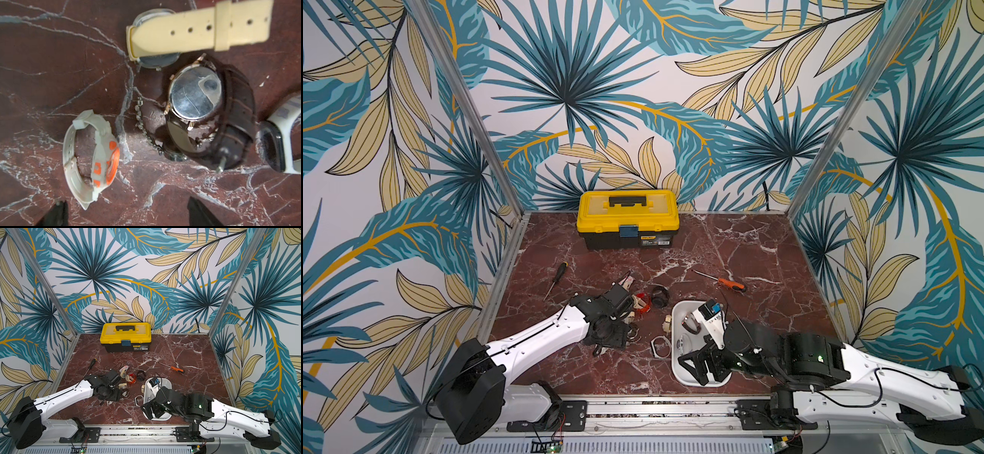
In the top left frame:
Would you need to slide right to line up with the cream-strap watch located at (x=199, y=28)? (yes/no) Yes
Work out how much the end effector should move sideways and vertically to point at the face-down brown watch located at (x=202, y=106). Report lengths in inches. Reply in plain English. Needs 2.2 inches right and 1.3 inches up to point at the face-down brown watch located at (x=202, y=106).
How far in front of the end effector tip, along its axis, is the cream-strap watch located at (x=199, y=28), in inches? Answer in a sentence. It's 0.5 inches.
